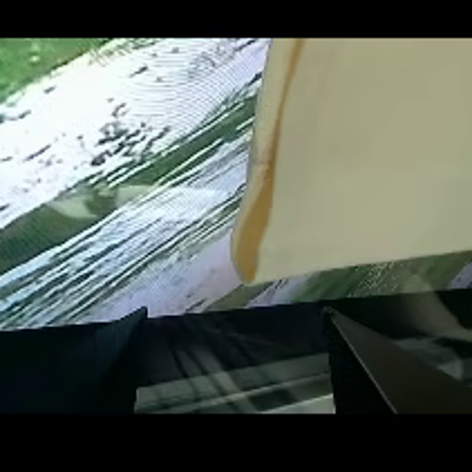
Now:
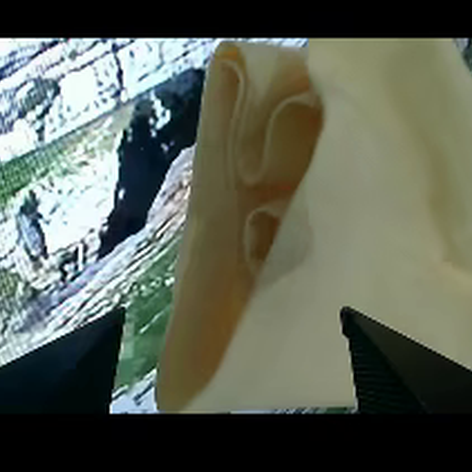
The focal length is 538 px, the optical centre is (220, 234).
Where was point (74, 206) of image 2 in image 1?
out of view
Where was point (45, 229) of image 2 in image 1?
out of view
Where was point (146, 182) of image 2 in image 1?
out of view
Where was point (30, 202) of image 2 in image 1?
out of view
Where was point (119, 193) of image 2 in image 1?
out of view
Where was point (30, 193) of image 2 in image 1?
out of view
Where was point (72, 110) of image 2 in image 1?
out of view
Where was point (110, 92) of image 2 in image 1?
out of view
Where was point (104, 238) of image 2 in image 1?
out of view
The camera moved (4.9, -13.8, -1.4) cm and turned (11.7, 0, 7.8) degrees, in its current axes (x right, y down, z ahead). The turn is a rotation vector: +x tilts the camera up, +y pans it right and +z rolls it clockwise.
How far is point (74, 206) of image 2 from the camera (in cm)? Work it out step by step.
In image 1: out of view, so can't triangulate
Depth by eye ≈ 18.8 cm
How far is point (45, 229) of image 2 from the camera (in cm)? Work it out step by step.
In image 1: out of view, so can't triangulate
Depth by eye ≈ 18.4 cm
